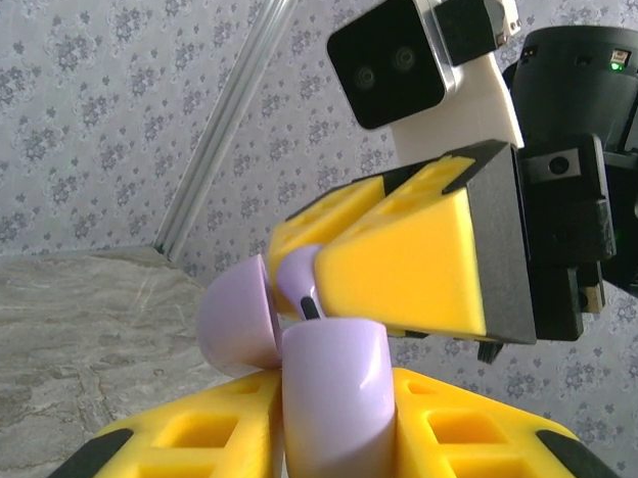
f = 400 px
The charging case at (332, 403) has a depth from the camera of 6.4 centimetres.
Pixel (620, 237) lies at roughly 19.7 centimetres from the camera.
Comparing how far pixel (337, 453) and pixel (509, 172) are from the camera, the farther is pixel (509, 172).
